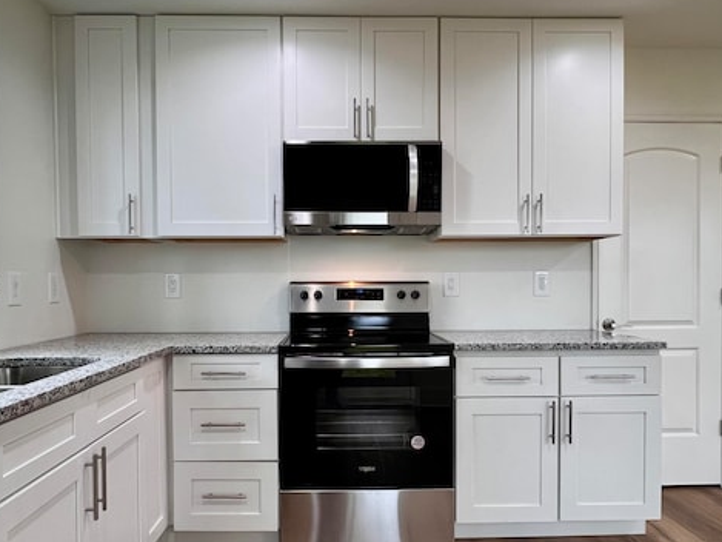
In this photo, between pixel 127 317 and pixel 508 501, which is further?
pixel 127 317

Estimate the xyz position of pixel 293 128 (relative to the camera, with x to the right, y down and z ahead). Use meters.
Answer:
(-0.31, -0.64, 2.38)

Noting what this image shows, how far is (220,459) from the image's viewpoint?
2104mm

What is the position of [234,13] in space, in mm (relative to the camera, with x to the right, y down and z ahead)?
(-573, -1163, 2395)

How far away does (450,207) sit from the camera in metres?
2.42

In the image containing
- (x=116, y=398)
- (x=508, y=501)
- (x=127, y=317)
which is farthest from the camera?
(x=127, y=317)

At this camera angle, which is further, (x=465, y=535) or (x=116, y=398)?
(x=465, y=535)

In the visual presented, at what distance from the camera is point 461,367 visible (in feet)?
7.12

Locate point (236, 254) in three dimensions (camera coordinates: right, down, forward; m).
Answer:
(-0.65, -0.08, 2.67)

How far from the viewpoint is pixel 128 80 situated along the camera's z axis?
2.37 meters

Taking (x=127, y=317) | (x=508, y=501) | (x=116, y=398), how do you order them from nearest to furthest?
(x=116, y=398), (x=508, y=501), (x=127, y=317)

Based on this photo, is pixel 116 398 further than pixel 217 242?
No

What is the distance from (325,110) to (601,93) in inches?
50.1

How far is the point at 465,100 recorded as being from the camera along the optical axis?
7.98ft

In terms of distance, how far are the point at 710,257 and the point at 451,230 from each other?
4.98 ft

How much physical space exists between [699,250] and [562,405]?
4.43 ft

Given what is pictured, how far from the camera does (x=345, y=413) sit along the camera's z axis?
210 cm

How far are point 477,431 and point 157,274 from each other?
5.72 feet

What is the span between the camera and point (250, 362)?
2.12m

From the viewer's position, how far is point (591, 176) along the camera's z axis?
8.06 ft

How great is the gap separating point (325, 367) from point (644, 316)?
1.82m

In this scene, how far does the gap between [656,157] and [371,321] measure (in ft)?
5.82

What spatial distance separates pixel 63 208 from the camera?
238cm
